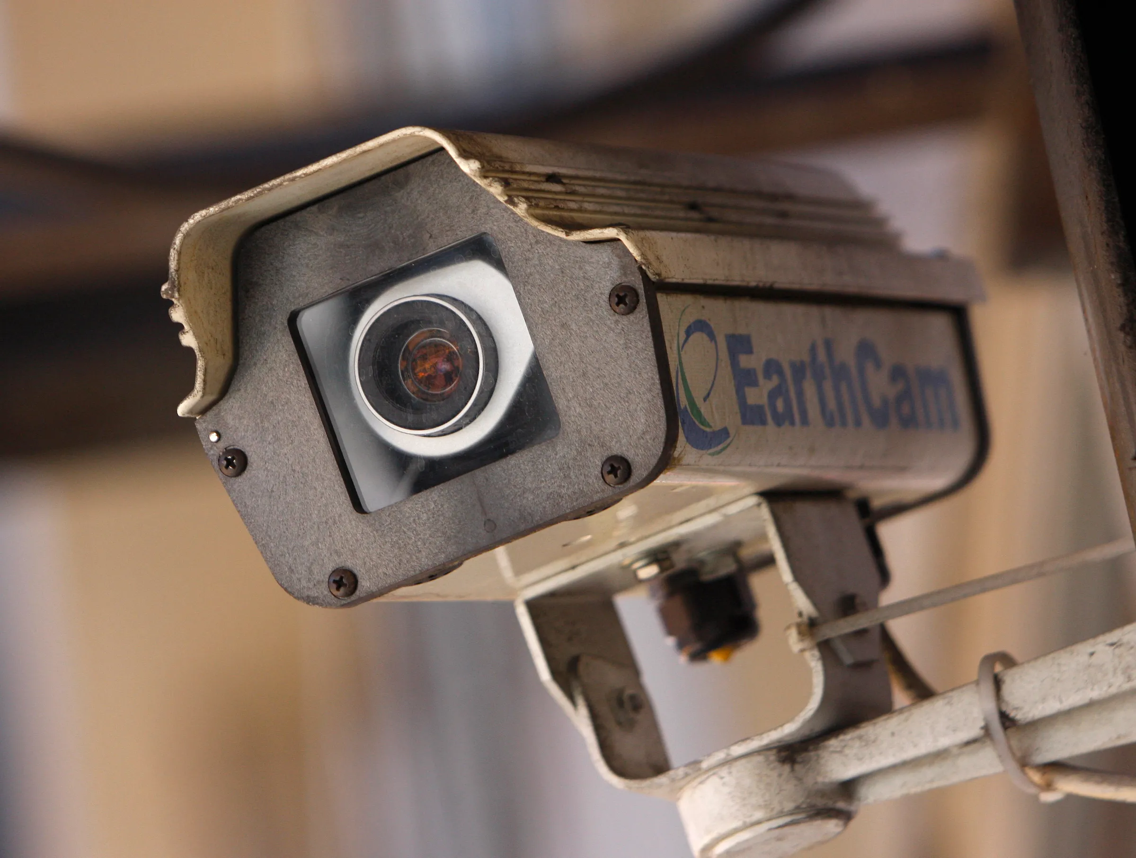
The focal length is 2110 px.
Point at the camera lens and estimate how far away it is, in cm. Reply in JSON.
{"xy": [426, 365], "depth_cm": 57.3}
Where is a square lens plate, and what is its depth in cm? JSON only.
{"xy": [395, 449], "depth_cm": 57.8}
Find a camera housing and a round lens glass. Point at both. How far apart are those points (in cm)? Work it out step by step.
Camera housing: at (555, 360), depth ~ 55.5 cm
Round lens glass: at (430, 365), depth ~ 57.2 cm
Offset in the image plane ~ 3.4 cm
Depth offset = 57.2 - 55.5 = 1.7 cm
Total distance = sqrt(offset in the image plane**2 + depth offset**2) = sqrt(3.4**2 + 1.7**2) = 3.8 cm
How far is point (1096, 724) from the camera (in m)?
0.548
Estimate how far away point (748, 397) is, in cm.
58.4
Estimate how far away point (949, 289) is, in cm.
70.5
